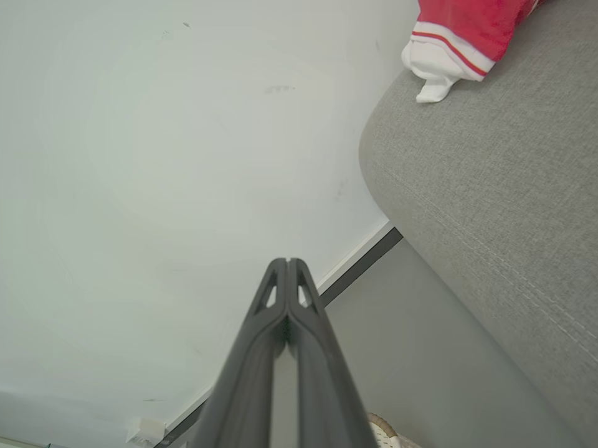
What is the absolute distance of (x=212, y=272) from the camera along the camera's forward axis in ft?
2.227

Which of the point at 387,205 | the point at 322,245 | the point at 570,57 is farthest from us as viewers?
the point at 322,245

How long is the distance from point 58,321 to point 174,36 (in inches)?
26.60

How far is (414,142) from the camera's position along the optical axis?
1.006 feet

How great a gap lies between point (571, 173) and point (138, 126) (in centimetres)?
56.4

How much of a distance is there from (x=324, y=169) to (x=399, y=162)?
0.968 ft

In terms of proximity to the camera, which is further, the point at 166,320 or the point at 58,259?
the point at 166,320

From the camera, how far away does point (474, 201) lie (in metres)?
0.221

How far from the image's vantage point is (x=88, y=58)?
45.4cm

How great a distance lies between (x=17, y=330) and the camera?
65.9 centimetres

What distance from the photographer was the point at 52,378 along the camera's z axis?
29.51 inches

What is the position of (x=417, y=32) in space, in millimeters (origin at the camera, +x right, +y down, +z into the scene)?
(121, -197, 320)

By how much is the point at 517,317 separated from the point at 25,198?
740 millimetres

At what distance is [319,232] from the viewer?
0.680 metres

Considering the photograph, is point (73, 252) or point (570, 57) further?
point (73, 252)

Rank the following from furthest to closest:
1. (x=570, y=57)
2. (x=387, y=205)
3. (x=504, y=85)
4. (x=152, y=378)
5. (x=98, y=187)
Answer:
(x=152, y=378) → (x=98, y=187) → (x=387, y=205) → (x=504, y=85) → (x=570, y=57)

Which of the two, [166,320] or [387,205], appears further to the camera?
[166,320]

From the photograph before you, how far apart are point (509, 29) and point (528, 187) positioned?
117 mm

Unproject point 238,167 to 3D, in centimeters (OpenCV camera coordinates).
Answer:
(-11.6, -10.7, 57.7)

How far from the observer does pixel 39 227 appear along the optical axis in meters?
0.558

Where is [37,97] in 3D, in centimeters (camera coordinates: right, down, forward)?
(-41.5, -20.2, 46.3)

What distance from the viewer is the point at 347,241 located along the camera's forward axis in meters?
0.705

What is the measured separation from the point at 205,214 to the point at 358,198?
0.323 meters
